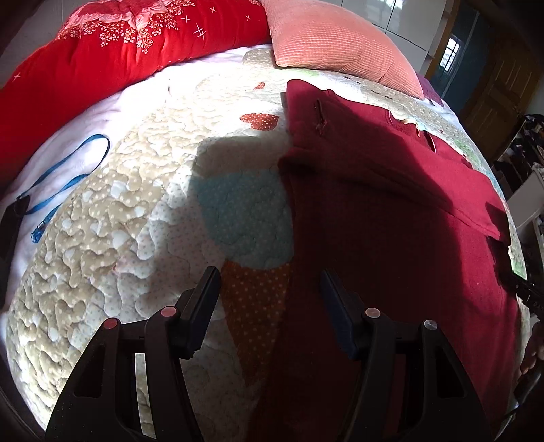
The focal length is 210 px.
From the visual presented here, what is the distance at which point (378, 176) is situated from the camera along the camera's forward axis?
0.544 feet

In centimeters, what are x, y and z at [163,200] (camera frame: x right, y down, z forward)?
(-8.4, -1.8, 15.1)

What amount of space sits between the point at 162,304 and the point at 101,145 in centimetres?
21.9

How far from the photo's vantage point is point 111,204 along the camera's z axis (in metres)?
0.137

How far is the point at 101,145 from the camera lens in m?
0.185

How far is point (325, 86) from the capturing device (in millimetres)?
303

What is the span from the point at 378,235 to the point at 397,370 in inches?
4.02

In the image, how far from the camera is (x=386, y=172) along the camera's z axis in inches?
6.52

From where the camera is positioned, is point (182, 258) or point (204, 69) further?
point (204, 69)

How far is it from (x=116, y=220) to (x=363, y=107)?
0.342 meters

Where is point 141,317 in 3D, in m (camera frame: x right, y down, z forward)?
(-0.077, 0.057, 0.100)

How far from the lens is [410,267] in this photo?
136 mm

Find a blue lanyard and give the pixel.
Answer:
(73, 181)

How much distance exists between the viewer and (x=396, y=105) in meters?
0.325

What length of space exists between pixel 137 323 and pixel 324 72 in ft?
1.539

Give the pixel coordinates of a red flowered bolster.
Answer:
(118,51)

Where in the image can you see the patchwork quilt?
(135, 211)

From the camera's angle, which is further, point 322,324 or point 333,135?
point 333,135

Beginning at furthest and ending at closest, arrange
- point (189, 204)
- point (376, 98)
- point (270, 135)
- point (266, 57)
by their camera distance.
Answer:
point (266, 57) > point (376, 98) > point (270, 135) > point (189, 204)

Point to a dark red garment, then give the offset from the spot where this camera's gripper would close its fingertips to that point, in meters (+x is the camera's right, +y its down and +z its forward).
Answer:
(391,211), offset (0.108, -0.045, 0.031)

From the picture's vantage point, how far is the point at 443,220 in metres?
0.168
